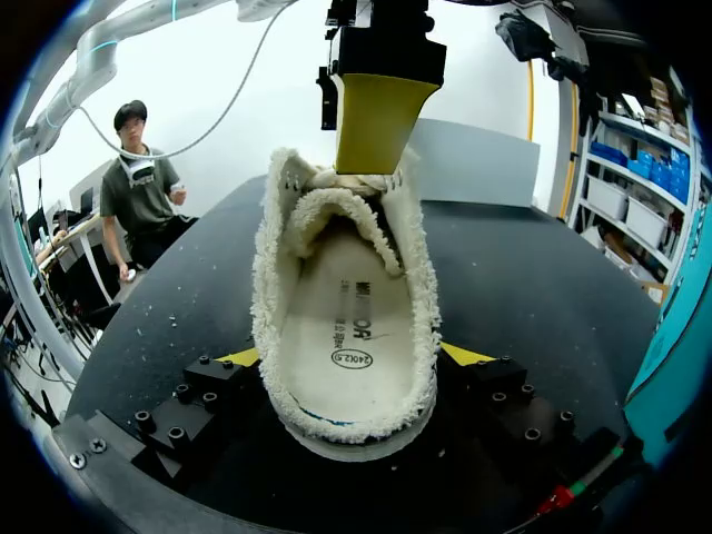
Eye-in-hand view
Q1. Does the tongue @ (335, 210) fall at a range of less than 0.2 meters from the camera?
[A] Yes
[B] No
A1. [A]

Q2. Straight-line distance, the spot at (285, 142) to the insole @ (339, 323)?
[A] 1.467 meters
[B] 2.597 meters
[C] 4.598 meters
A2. [A]

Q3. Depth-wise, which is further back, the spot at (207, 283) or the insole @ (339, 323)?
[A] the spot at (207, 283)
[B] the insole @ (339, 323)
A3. [A]

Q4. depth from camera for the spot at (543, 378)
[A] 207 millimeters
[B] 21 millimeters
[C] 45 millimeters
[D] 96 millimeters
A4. [D]

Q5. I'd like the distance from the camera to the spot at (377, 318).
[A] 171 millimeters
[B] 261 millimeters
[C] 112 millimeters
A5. [C]

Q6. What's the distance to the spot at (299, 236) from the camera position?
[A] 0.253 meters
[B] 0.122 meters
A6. [B]

